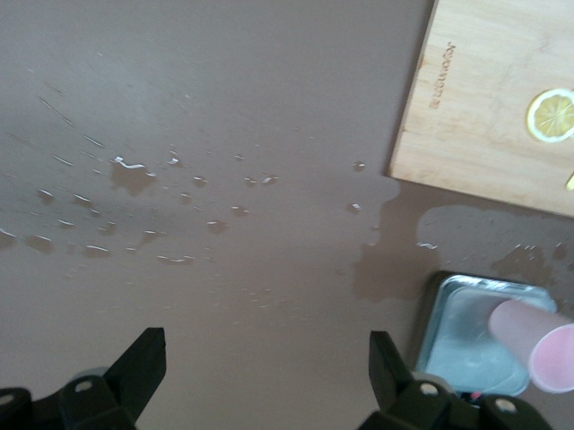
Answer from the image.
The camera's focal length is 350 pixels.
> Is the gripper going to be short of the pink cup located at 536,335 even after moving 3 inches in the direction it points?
yes
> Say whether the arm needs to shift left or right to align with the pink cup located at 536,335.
right
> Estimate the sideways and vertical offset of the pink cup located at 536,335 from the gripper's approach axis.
10.3 inches to the right, 2.9 inches down
